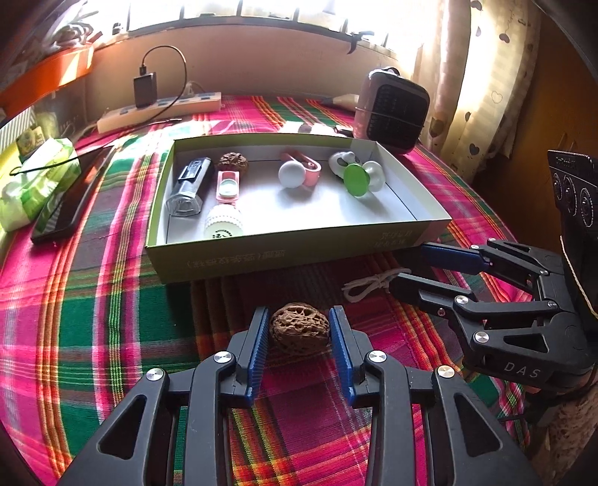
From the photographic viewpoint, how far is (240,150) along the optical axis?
216mm

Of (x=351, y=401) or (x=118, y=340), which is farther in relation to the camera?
(x=118, y=340)

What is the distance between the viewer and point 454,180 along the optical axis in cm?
35.2

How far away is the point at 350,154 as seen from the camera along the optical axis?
0.231 m

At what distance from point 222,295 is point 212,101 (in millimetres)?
367

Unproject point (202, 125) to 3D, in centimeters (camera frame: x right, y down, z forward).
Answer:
(-14.7, -19.5, 28.7)

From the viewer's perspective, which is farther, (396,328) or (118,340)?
(396,328)

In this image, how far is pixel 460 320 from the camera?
90 millimetres

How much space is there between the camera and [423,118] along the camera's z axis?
28.0 cm

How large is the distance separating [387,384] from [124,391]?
132mm

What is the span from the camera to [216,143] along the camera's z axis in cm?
20.1

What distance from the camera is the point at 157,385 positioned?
0.188 ft

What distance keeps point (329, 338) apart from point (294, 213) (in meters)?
0.115

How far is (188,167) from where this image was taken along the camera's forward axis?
177 mm

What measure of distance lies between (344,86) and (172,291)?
0.657 meters

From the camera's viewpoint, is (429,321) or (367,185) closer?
(429,321)

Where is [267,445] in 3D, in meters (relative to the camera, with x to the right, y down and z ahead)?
(-0.016, 0.096, 0.085)

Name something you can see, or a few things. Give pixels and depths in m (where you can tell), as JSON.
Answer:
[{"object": "white ball", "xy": [292, 175], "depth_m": 0.202}, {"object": "cable", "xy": [378, 282]}, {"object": "power strip", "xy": [161, 112], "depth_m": 0.293}, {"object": "small heater", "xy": [392, 108], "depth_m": 0.270}, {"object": "wrinkled brown walnut", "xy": [299, 327], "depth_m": 0.104}, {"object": "open green box", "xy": [299, 258], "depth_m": 0.148}]
